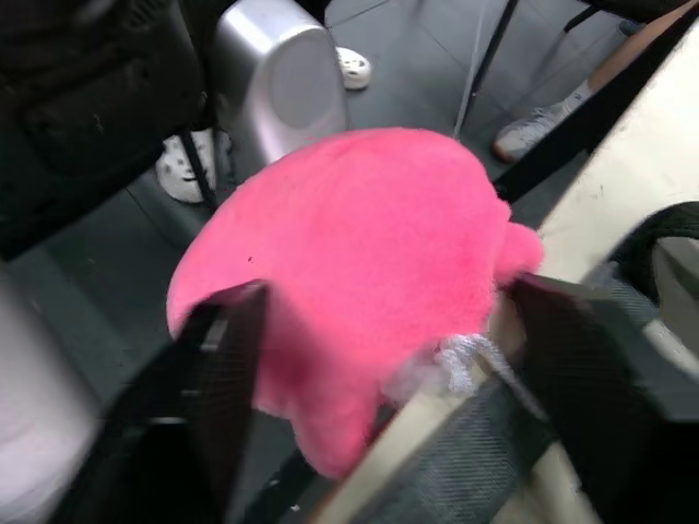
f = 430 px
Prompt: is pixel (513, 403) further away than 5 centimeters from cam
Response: Yes

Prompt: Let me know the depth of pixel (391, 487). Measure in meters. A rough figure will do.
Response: 0.09 meters

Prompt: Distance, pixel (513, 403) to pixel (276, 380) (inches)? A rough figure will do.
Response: 2 inches

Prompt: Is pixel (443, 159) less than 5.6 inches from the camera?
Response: Yes

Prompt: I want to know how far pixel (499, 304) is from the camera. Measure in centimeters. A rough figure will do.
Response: 10 centimeters

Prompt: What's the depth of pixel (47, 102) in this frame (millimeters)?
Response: 202 millimeters

